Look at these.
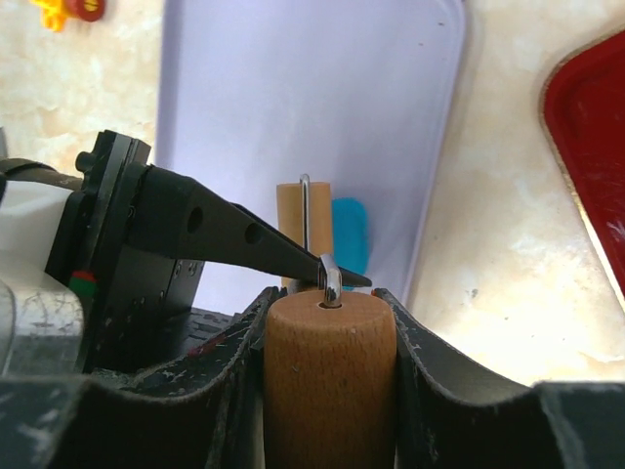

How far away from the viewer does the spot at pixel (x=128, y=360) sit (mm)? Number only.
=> 135
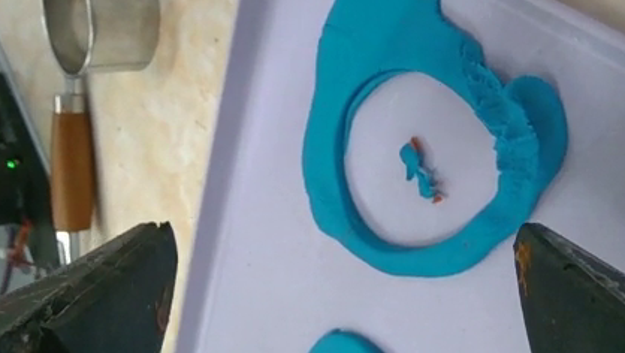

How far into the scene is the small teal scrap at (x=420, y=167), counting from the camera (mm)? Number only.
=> 202
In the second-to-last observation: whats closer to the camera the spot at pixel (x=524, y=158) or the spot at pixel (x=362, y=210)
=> spot at pixel (x=524, y=158)
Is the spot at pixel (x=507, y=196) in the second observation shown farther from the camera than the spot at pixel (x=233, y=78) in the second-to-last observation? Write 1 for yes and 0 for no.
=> 0
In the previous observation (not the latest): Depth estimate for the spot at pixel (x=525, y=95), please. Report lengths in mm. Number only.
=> 239
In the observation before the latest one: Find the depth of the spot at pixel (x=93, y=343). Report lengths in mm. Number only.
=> 111
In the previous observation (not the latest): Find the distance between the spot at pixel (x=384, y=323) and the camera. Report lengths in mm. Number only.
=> 91
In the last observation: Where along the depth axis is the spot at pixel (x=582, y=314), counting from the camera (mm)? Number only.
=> 104
